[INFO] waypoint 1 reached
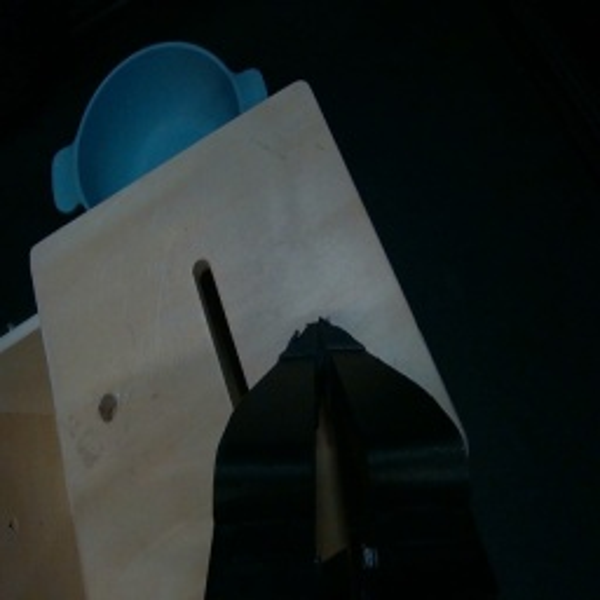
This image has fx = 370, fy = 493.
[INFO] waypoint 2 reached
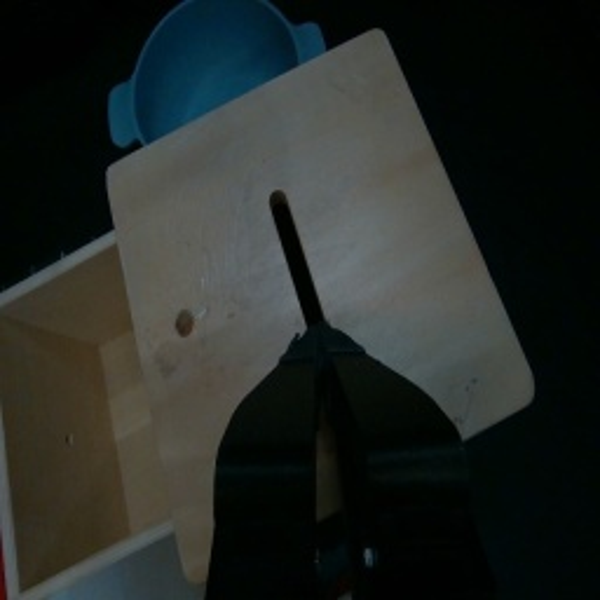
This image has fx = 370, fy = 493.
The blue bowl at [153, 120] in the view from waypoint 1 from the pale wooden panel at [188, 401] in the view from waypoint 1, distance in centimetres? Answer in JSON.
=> {"result_cm": 21}
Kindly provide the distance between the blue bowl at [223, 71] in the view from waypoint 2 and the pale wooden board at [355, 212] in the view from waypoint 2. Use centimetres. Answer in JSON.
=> {"result_cm": 19}
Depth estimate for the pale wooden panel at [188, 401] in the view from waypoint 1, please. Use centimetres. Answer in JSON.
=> {"result_cm": 15}
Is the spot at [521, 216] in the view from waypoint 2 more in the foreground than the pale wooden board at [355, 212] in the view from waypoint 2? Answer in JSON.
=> {"result": false}
